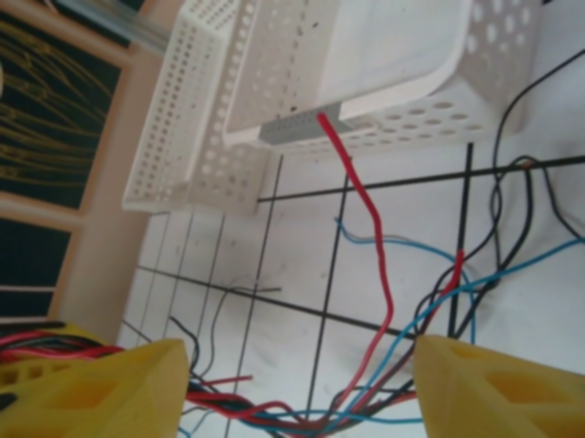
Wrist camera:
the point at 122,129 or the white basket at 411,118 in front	the white basket at 411,118
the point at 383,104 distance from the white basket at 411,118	3.6 centimeters
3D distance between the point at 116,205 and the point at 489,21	71.9 centimeters
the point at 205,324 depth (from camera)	41.3 centimeters
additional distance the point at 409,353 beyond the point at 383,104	4.4 centimeters
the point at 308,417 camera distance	25.9 centimeters
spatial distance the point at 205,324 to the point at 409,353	26.5 centimeters
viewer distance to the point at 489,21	15.9 centimeters
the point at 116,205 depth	72.3 centimeters
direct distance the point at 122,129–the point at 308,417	68.5 centimeters
